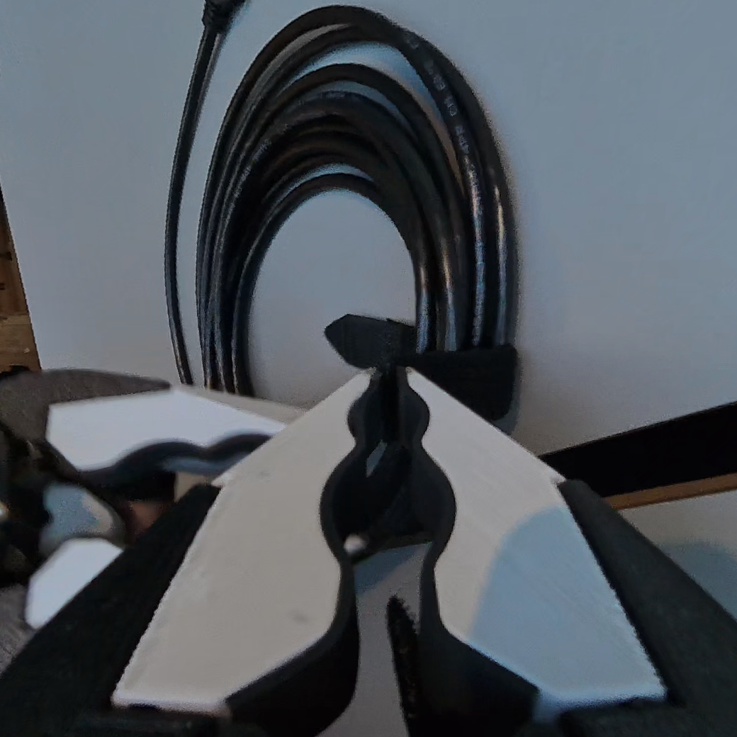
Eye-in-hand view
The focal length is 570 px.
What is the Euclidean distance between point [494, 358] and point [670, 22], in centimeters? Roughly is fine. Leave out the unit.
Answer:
9
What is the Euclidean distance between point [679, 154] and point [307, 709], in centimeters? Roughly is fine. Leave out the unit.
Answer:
15
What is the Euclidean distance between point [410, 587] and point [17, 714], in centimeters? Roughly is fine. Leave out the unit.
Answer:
19
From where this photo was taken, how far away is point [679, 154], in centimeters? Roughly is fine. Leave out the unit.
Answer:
15
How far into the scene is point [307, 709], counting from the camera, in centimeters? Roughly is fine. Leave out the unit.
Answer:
7
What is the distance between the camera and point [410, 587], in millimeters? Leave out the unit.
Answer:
228
